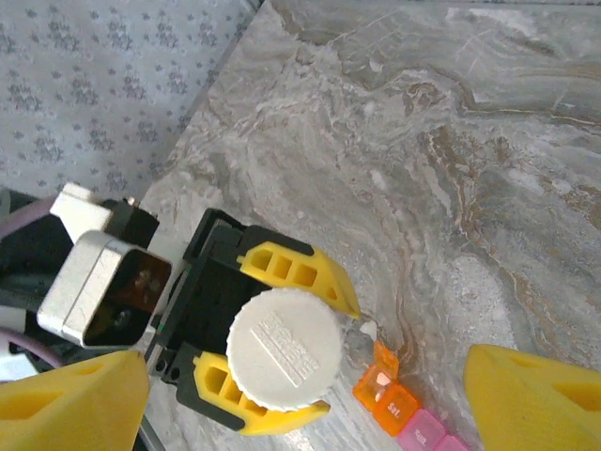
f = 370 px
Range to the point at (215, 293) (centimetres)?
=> 20.6 cm
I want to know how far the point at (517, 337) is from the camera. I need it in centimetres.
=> 32.5 cm
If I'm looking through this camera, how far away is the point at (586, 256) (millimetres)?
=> 318 mm
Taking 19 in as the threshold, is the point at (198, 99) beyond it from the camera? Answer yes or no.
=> yes
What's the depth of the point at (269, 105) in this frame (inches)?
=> 24.0 in
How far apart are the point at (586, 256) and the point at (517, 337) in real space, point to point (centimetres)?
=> 9.2 cm
